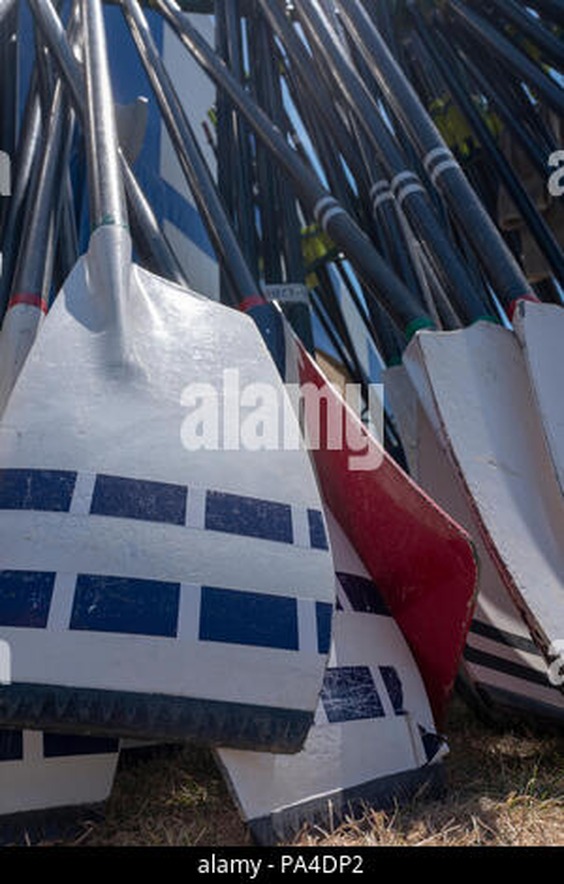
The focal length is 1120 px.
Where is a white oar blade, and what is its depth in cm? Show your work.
Pixel: (350, 726)
Edge pixels: (286, 839), (388, 614)
Span in pixels = sqrt((388 - 286)^2 + (839 - 614)^2) = 247 px
Real span: about 22.0 cm
Distance from the camera = focal length * real span / span in pixels = 1120 * 22.0 / 247 = 99.8 cm
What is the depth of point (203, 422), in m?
1.081
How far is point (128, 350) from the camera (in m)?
1.140
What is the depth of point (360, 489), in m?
1.179
